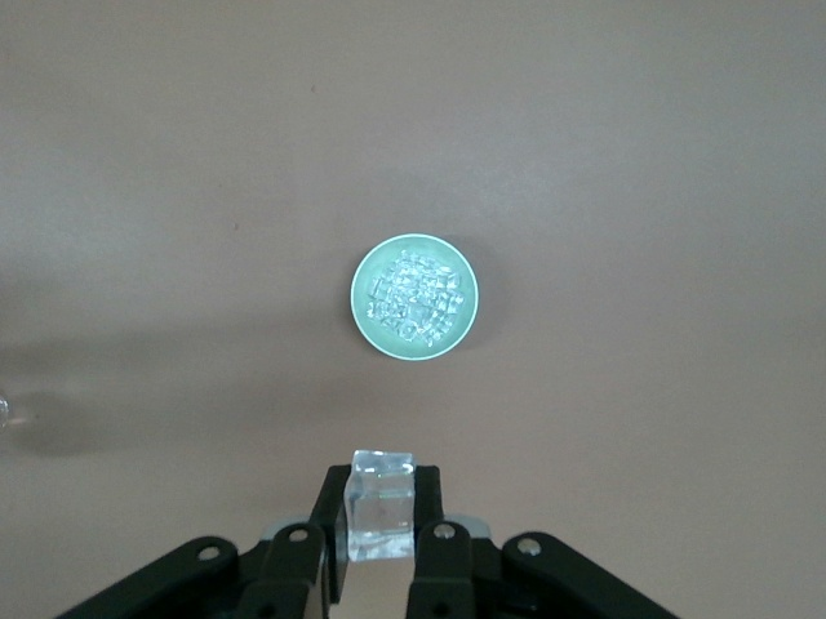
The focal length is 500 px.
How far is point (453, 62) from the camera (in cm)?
54.2
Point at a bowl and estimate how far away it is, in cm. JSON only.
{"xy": [429, 248], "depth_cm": 54.3}
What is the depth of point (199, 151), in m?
0.554
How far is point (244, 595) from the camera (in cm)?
8.9
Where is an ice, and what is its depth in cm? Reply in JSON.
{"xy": [380, 493], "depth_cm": 13.7}
